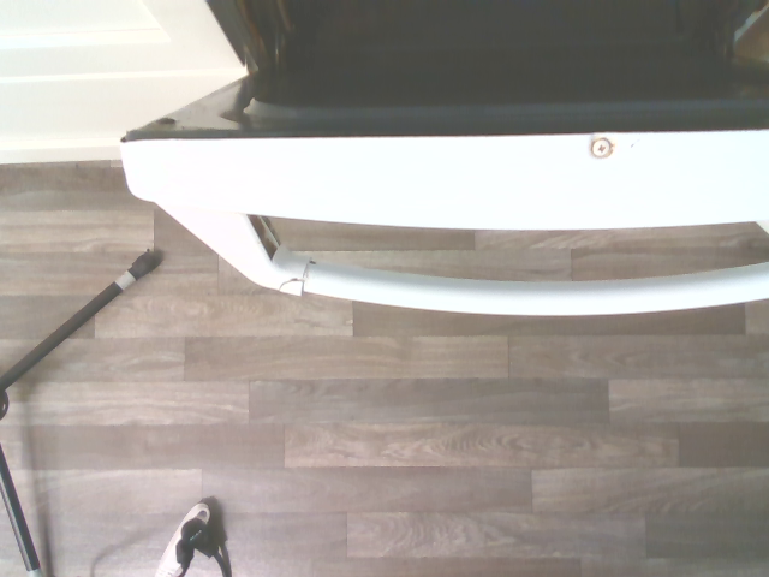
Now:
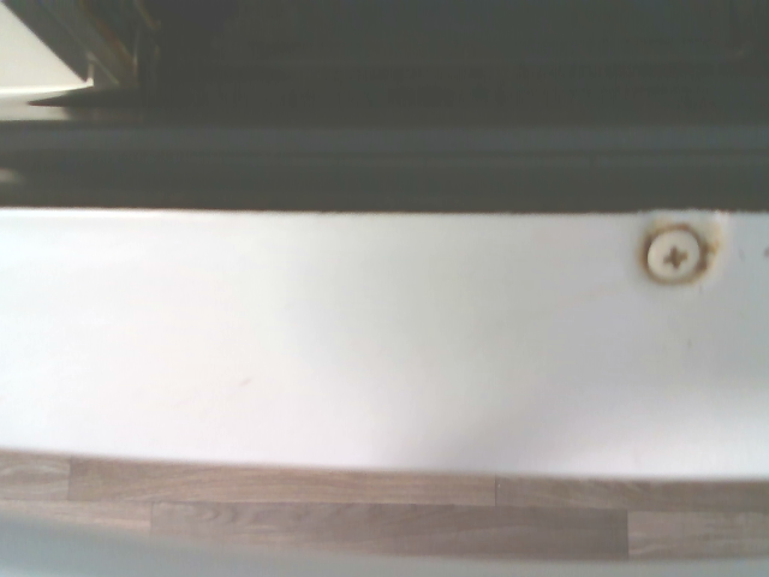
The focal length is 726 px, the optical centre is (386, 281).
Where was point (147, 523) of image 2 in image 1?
[242, 398]
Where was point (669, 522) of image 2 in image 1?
[642, 387]
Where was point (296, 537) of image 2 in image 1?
[357, 406]
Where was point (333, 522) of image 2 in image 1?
[385, 394]
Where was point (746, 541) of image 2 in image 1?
[702, 400]
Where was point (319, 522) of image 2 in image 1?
[374, 394]
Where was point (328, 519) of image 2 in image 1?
[381, 392]
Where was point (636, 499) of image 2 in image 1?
[616, 370]
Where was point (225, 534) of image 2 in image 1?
[303, 405]
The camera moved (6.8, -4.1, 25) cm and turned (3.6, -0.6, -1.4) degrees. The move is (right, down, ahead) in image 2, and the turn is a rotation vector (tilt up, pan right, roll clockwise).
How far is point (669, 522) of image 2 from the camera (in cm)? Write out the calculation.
Same point in image 1: (642, 387)
Lens distortion: small
Corrected for the turn = (642, 387) rotated by (-3.6, 0.6, 1.4) degrees = (650, 441)
Parallax in y = 441 − 522 = -81 px
Pixels from centre = 441 − 281 = 160 px
Depth = (focal length × move down − pixels from centre × move ahead) ÷ parallax = (726 × (-4.1) − 160 × 25) ÷ (-81) = (-2976.6 − 4000) ÷ (-81) = -6976.6 ÷ (-81) = 86.1 cm
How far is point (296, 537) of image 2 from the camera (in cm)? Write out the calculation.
Same point in image 1: (357, 406)
Lens distortion: small
Corrected for the turn = (357, 406) rotated by (-3.6, 0.6, 1.4) degrees = (361, 453)
Parallax in y = 453 − 537 = -84 px
Pixels from centre = 453 − 281 = 172 px
Depth = (focal length × move down − pixels from centre × move ahead) ÷ parallax = (726 × (-4.1) − 172 × 25) ÷ (-84) = (-2976.6 − 4300) ÷ (-84) = -7276.6 ÷ (-84) = 86.6 cm
